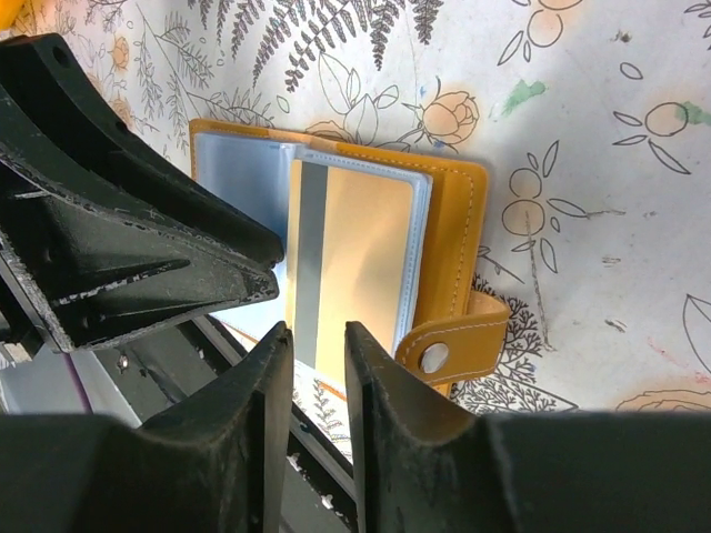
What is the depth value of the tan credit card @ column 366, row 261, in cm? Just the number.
16.9

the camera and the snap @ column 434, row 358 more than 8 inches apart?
no

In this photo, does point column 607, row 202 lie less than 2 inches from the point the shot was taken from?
no

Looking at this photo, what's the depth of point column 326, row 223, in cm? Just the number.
17.7

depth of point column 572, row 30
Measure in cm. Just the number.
12.8

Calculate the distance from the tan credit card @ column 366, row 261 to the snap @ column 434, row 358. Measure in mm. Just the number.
45

